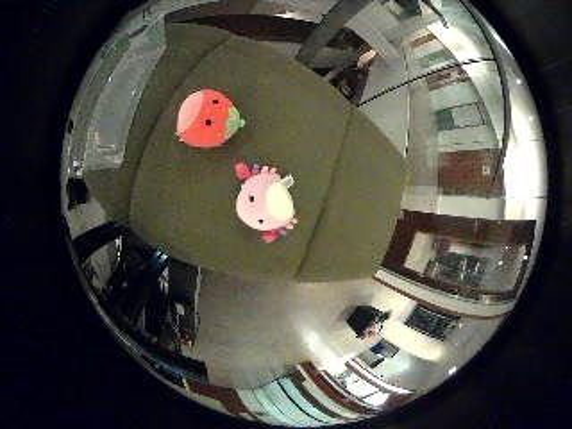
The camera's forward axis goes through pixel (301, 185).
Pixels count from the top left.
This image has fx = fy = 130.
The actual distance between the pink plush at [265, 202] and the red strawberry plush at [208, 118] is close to 19.5 cm.
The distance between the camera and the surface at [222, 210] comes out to 30.2 cm.
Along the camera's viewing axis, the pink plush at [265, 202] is 25.2 cm out.
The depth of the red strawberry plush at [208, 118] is 19.9 cm.
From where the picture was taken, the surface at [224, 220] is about 30.3 cm away.
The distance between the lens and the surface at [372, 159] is 55.3 cm.
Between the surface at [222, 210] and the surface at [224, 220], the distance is 2.8 cm.
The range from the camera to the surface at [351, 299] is 118.9 cm.
